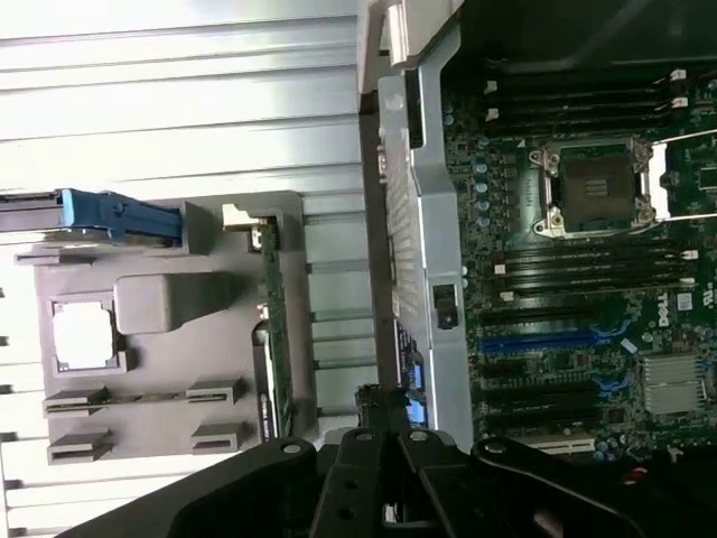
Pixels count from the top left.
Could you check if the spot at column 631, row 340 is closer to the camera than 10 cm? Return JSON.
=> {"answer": false}
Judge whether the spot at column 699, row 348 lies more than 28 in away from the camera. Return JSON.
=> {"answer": false}
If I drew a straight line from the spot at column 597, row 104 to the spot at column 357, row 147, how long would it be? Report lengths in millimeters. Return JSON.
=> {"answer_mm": 190}
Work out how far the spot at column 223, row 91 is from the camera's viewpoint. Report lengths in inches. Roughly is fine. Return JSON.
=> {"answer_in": 14}
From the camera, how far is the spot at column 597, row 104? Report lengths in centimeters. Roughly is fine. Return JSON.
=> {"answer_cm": 34}
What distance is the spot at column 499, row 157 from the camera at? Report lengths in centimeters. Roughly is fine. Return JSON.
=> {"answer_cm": 34}
